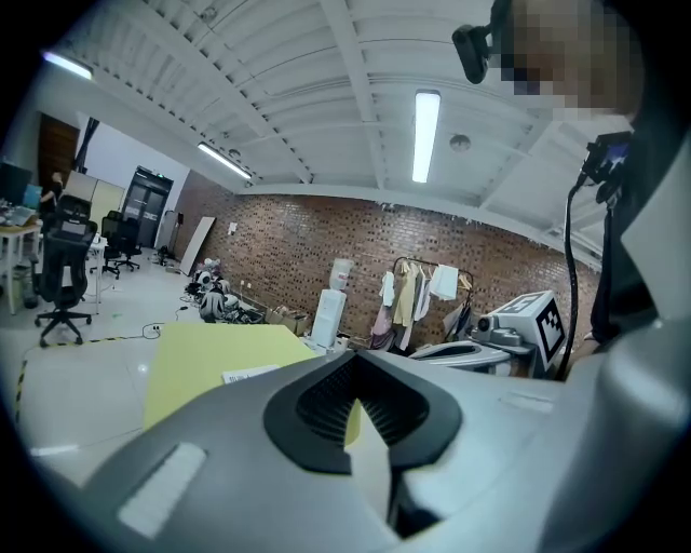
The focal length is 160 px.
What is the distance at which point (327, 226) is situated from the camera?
9.223 feet

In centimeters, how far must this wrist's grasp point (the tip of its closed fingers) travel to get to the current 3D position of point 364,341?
256.7

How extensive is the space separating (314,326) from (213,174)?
4077 mm

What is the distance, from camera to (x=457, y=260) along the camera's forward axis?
2208mm

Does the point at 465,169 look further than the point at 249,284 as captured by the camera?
No

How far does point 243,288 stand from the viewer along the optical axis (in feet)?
10.41

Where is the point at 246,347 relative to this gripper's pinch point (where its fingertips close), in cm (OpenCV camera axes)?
(-42.4, 24.4, 45.1)

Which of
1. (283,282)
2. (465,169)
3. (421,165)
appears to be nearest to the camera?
(421,165)

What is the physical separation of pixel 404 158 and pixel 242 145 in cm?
262.4

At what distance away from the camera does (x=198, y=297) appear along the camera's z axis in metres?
2.31

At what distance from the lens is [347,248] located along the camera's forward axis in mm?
2676

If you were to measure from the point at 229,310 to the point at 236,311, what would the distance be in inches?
7.38

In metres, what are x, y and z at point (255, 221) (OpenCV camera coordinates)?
(-2.139, -1.168, 3.304)

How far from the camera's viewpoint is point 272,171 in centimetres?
313.1

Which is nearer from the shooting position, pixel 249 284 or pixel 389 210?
pixel 389 210

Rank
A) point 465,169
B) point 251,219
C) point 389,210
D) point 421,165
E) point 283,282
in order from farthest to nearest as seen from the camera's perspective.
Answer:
point 251,219, point 283,282, point 389,210, point 465,169, point 421,165

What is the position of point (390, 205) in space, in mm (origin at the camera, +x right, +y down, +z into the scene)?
(668, -1128, 2559)

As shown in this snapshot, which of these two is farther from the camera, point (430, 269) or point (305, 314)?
point (305, 314)

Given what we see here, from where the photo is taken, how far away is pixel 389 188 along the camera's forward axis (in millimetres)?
2587

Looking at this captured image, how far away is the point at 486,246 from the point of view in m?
2.10

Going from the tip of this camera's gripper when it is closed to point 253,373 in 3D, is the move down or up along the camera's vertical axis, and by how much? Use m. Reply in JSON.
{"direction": "down", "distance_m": 0.259}

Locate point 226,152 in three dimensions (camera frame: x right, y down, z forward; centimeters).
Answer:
(-256.7, -250.8, 243.6)

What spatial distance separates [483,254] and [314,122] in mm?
3065

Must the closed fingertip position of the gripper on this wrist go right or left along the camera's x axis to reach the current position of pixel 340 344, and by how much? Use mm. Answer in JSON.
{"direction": "left", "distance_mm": 147}

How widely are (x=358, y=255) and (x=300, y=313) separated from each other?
4.323 feet

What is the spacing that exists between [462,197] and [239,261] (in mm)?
4614

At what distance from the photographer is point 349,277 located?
2.62 metres
